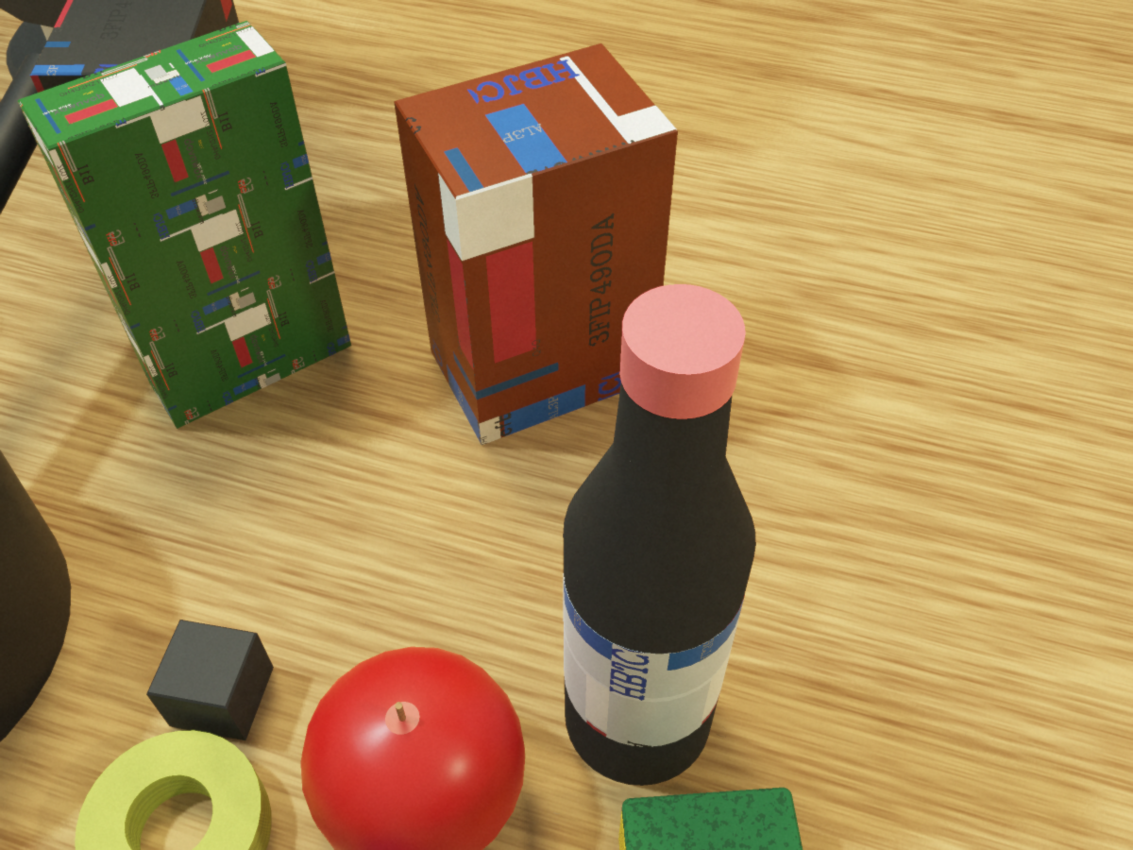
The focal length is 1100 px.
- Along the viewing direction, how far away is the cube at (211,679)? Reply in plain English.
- Seen from the camera, the cube at (211,679) lies at a depth of 16.7 in.
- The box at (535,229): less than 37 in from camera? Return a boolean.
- True
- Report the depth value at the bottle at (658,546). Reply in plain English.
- The camera is separated from the bottle at (658,546) by 12.2 in.
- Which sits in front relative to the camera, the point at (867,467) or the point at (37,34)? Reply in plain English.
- Between the point at (867,467) and the point at (37,34), the one more in the foreground is the point at (867,467).
